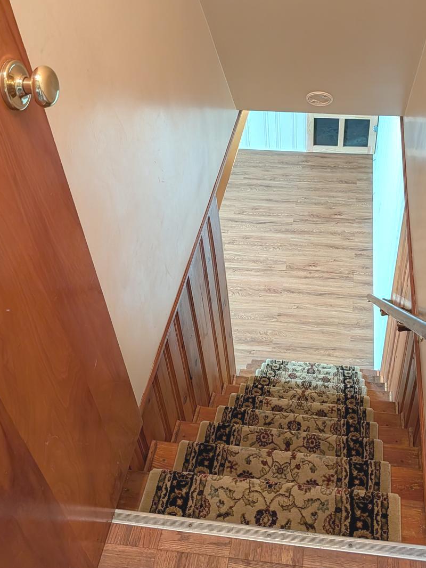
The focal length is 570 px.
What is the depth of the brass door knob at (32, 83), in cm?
77.2
